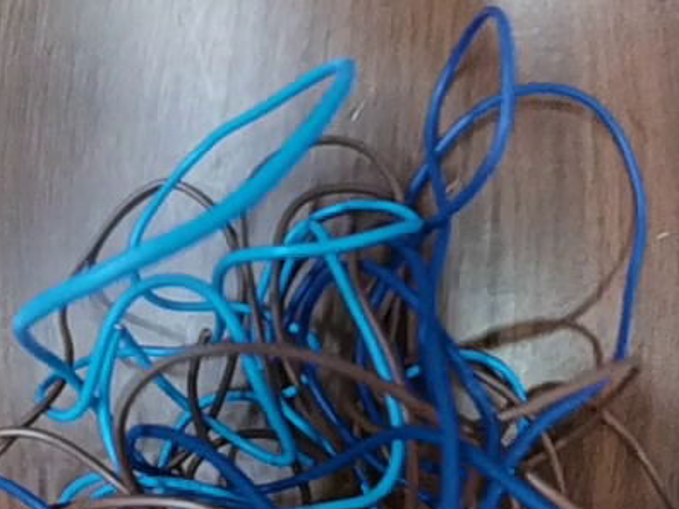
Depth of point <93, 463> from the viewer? Looking through the camera, point <93, 463> is about 113 millimetres away.
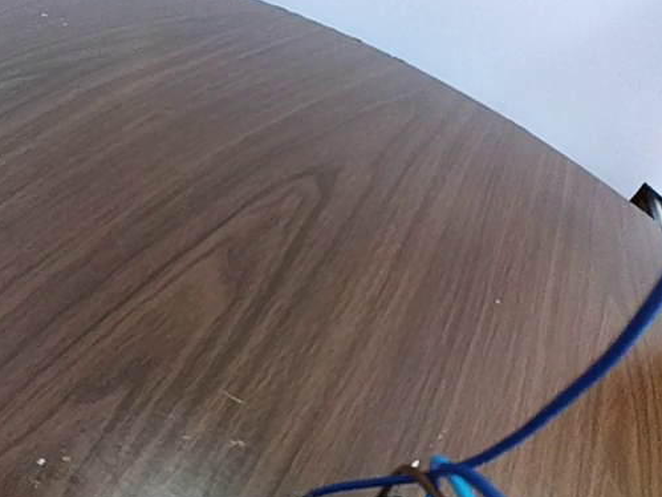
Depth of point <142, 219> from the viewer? Looking through the camera, point <142, 219> is about 170 millimetres away.
